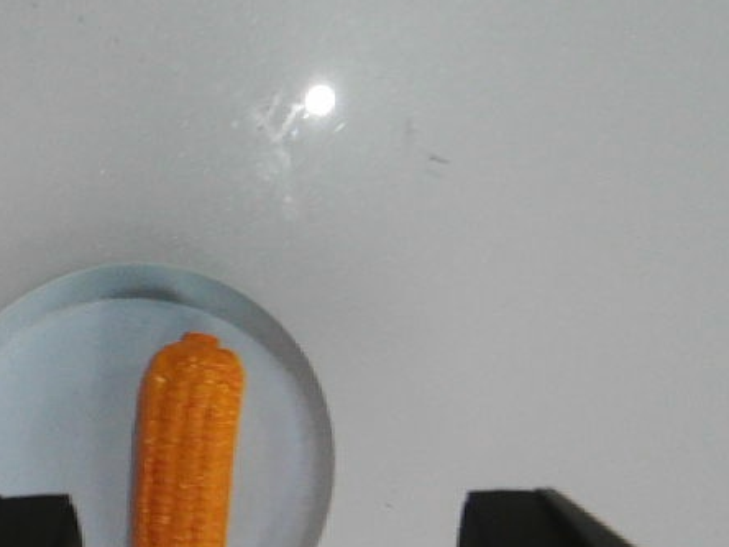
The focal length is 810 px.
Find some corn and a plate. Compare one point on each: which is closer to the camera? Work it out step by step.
Corn: at (196, 378), depth ~ 34.1 cm
Plate: at (35, 404), depth ~ 37.7 cm
Compare the depths: 34.1 < 37.7
Closer to the camera: corn
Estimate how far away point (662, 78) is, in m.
0.43
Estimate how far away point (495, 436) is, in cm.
38.7
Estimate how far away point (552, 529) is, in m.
0.10
